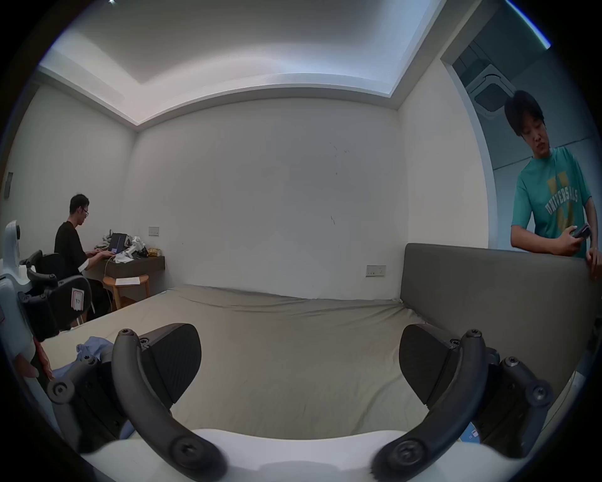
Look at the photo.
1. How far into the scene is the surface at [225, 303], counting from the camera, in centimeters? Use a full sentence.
The estimated depth of the surface at [225, 303] from the camera is 116.0 cm.
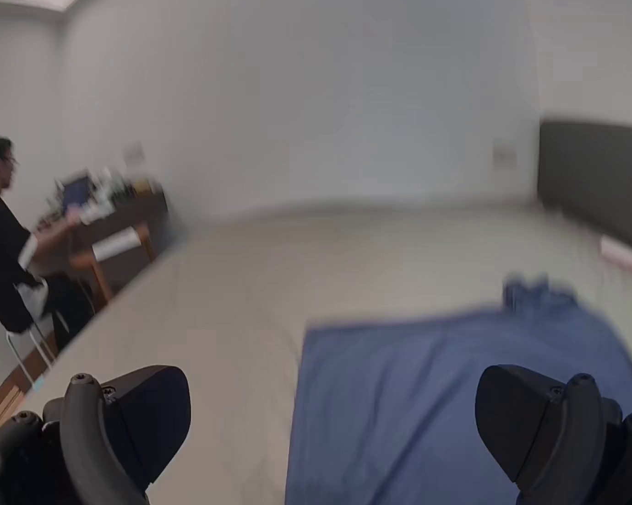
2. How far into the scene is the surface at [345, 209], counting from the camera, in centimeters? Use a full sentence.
The estimated depth of the surface at [345, 209] from the camera is 133.8 cm.
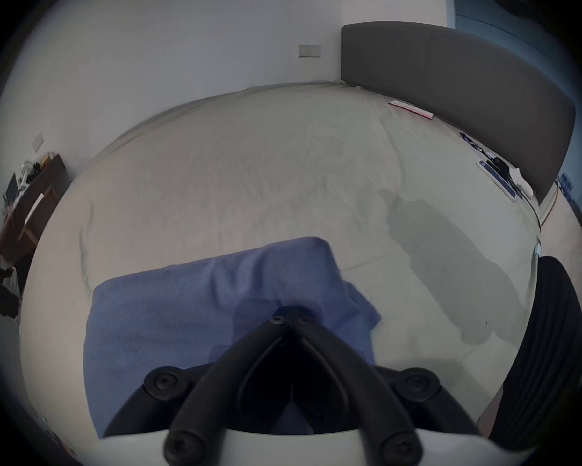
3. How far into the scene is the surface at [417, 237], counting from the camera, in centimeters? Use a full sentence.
The estimated depth of the surface at [417, 237] from the camera is 17.6 cm.
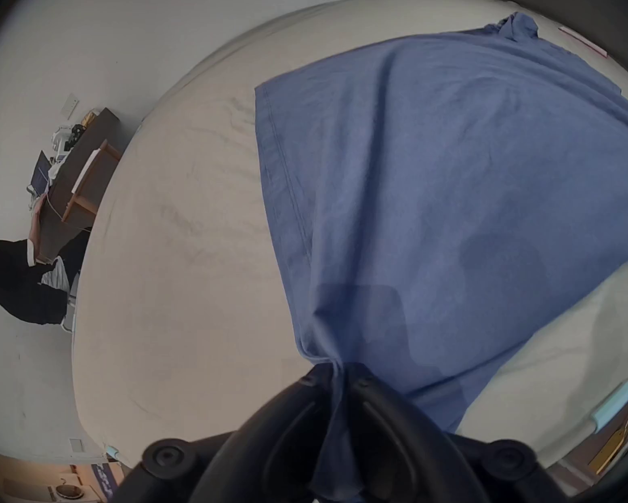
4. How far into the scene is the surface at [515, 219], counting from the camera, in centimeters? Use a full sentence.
The estimated depth of the surface at [515, 219] from the camera is 12.6 cm.
